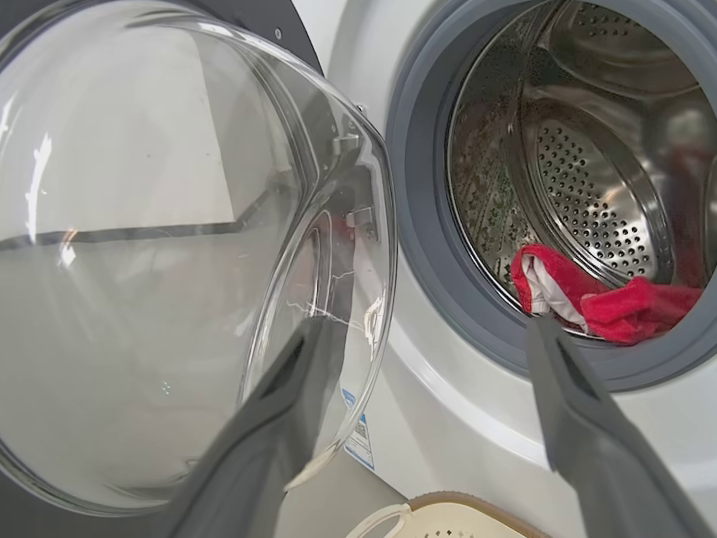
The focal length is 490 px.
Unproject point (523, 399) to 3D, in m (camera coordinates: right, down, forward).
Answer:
(0.161, 0.128, 0.461)

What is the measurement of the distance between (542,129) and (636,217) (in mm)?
199

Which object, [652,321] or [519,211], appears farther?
[519,211]

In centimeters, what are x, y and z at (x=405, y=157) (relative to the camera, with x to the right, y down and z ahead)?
(4.6, -10.8, 48.1)

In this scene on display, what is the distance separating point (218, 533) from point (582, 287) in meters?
0.494

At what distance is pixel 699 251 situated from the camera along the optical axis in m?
0.601

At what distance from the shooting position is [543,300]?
503mm

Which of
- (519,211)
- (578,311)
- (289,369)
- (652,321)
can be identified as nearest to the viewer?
(289,369)

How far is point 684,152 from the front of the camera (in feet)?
1.959

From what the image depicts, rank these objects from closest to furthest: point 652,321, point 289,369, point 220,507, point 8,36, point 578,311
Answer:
point 220,507, point 289,369, point 8,36, point 652,321, point 578,311

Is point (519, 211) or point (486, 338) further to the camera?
point (519, 211)

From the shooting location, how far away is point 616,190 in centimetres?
69.1

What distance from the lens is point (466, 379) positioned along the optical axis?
512mm

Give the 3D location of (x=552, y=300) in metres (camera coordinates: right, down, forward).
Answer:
(0.201, 0.033, 0.489)

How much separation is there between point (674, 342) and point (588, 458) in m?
0.317

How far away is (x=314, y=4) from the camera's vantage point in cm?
47.6

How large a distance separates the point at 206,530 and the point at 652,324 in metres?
0.446

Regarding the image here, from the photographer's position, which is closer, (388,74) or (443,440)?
(388,74)

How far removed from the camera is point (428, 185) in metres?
0.520

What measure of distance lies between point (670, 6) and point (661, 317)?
25.4 cm

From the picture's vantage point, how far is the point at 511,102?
746mm

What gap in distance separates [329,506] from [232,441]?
71.4cm

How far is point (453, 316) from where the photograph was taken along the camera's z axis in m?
0.498
